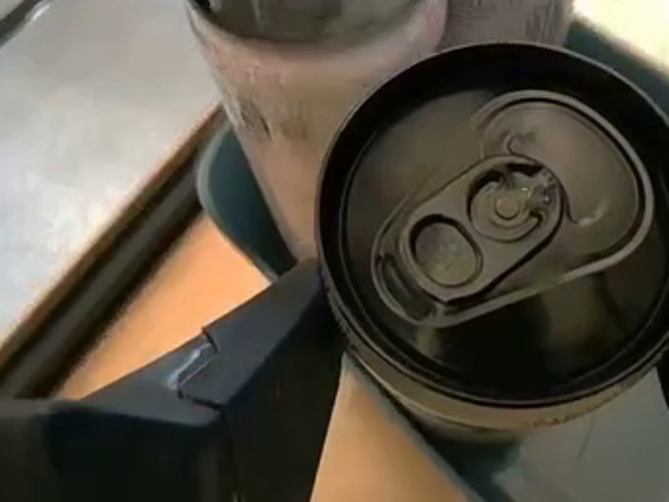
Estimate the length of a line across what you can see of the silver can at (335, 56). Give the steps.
True size ≈ 5.1 cm
Opposite edges: (223, 100), (444, 14)
Size in pixels = √((444 - 223)² + (100 - 14)²) = 237 px
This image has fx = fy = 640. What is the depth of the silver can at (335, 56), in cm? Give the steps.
Distance from the camera = focal length × true size / size in pixels = 640 × 5.1 / 237 = 13.8 cm
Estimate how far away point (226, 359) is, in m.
0.069
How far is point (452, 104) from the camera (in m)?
0.099
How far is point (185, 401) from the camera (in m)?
0.060
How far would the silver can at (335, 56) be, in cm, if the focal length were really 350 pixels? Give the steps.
Distance from the camera = focal length × true size / size in pixels = 350 × 5.1 / 237 = 7.5 cm
